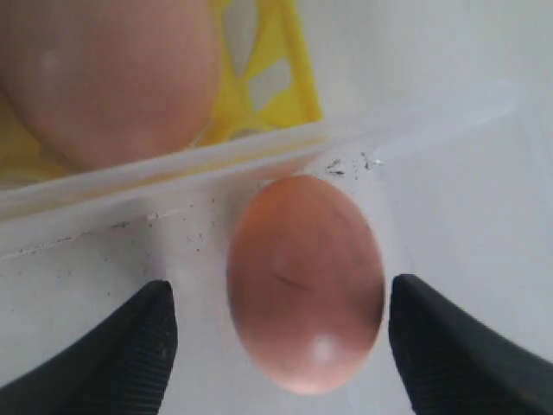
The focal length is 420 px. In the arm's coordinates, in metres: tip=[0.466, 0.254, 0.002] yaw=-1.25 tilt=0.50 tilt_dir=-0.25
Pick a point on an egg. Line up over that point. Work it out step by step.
Egg: pixel (304, 280)
Spot straight below the gripper: (280, 310)
Error right in the image ≈ -0.002 m
Error up in the image ≈ 0.012 m
Image right, in the arm's axes = (cos(yaw), sin(yaw)) = (cos(-1.25), sin(-1.25)) = (0.315, -0.949)
Image up, in the arm's axes = (-sin(yaw), cos(yaw)) = (0.949, 0.315)
Move = error right × image right + error up × image up = -0.002 × (0.315, -0.949) + 0.012 × (0.949, 0.315) = (0.011, 0.006) m
New position = tip + move = (0.466, 0.254) + (0.011, 0.006) = (0.477, 0.260) m
Length of the move = √(0.011² + 0.006²) = 0.013 m
Lined up before moving (within 0.02 m)? 0.013 < 0.02, so yes
